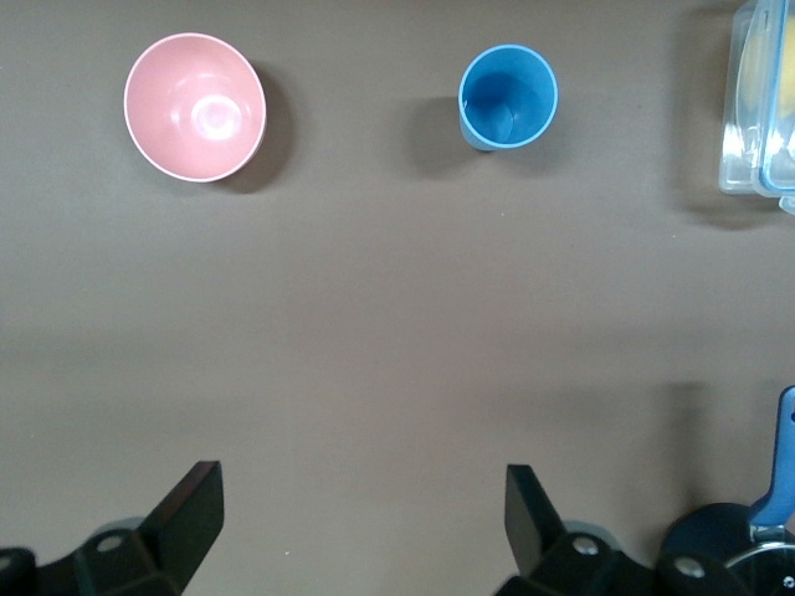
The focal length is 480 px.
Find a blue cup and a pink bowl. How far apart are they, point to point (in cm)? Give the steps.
Blue cup: pixel (509, 86), depth: about 46.4 cm
Pink bowl: pixel (194, 98), depth: about 49.3 cm
Offset across the image: about 31.9 cm
Depth offset = 49.3 - 46.4 = 2.9 cm
Distance = sqrt(offset across the image^2 + depth offset^2) = sqrt(31.9^2 + 2.9^2) = 32.0 cm
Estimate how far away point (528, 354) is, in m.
0.54
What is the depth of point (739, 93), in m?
0.46
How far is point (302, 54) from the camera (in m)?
0.50
